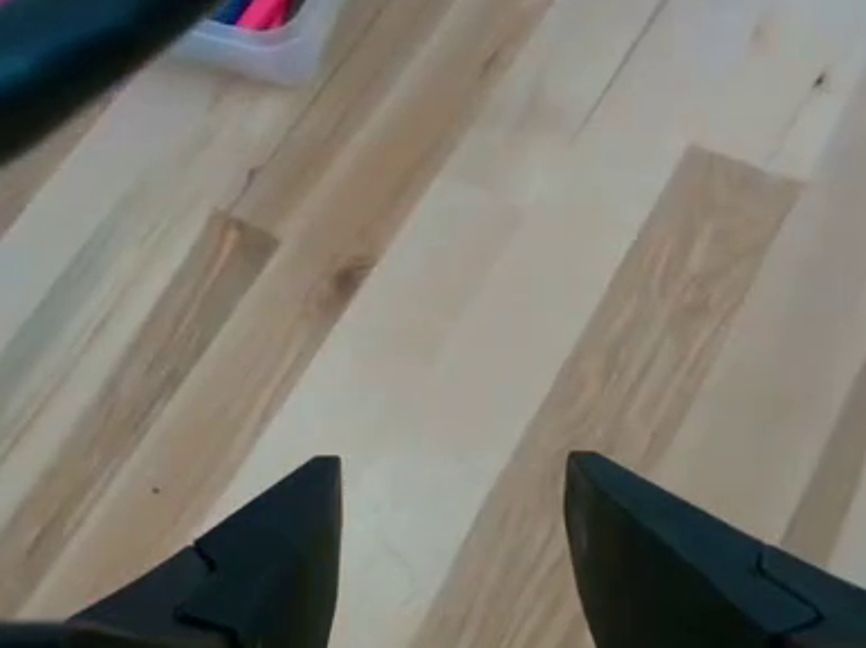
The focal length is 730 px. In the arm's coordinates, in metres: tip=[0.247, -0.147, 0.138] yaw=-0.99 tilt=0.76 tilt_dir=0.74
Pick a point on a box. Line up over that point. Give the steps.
Box: pixel (256, 7)
Where the gripper would land: (487, 590)
Offset right in the image ≈ -0.096 m
Offset up in the image ≈ 0.266 m
Image right, in the arm's axes = (cos(yaw), sin(yaw)) = (cos(-0.99), sin(-0.99)) = (0.549, -0.836)
Image up, in the arm's axes = (-sin(yaw), cos(yaw)) = (0.836, 0.549)
Move = offset right × image right + offset up × image up = -0.096 × (0.549, -0.836) + 0.266 × (0.836, 0.549) = (0.170, 0.226) m
Target = tip + move = (0.247, -0.147) + (0.170, 0.226) = (0.417, 0.079) m
Length of the move = √(0.170² + 0.226²) = 0.283 m
Lined up before moving (within 0.02 m)? 0.283 ≥ 0.02, so no
